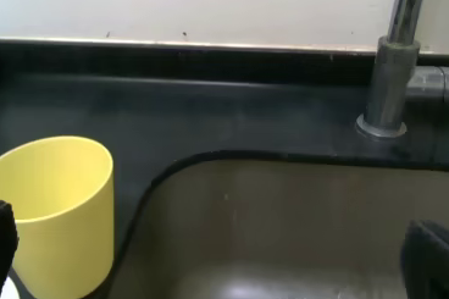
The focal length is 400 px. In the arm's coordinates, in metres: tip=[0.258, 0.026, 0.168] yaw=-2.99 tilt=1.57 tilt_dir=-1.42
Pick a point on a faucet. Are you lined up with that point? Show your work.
Faucet: pixel (405, 14)
Going straight down, the gripper lands: below the picture
Gap right in the picture: about 0.170 m
Gap up in the picture: about 0.281 m
Picture right, in the arm's axes = (cos(yaw), sin(yaw)) = (cos(-2.99), sin(-2.99)) = (-0.989, -0.151)
Picture up, in the arm's axes = (-sin(yaw), cos(yaw)) = (0.151, -0.989)
Move = gap right * picture right + gap up * picture up = 0.170 * (-0.989, -0.151) + 0.281 * (0.151, -0.989) = (-0.126, -0.304) m
New position = tip + move = (0.258, 0.026) + (-0.126, -0.304) = (0.132, -0.278) m
Distance to move = sqrt((-0.126)^2 + (-0.304)^2) = 0.329 m
Lined up (within 0.02 m)? 0.329 >= 0.02, so no
